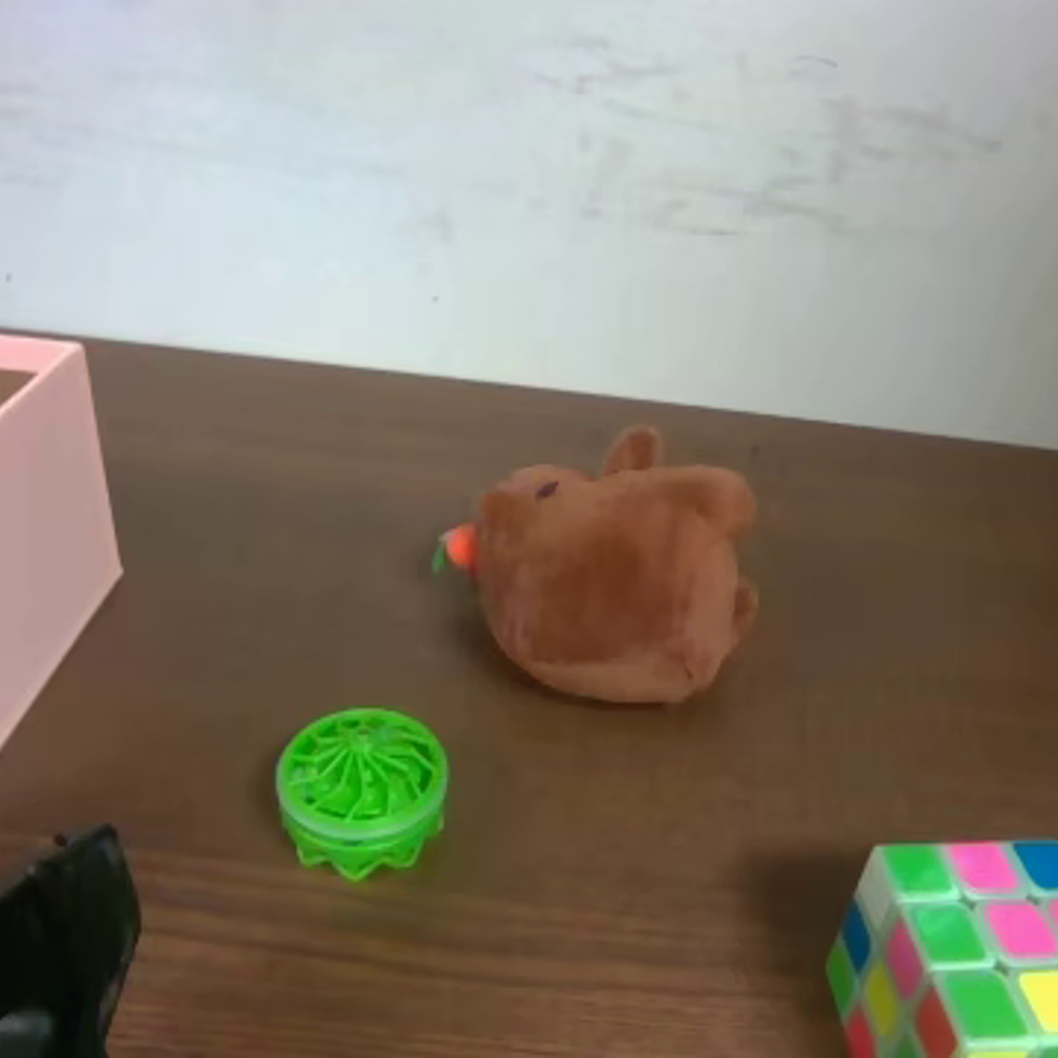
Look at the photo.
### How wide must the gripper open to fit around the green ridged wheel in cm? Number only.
5.0

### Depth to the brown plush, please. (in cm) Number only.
34.0

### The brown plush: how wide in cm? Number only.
10.0

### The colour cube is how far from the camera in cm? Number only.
22.3

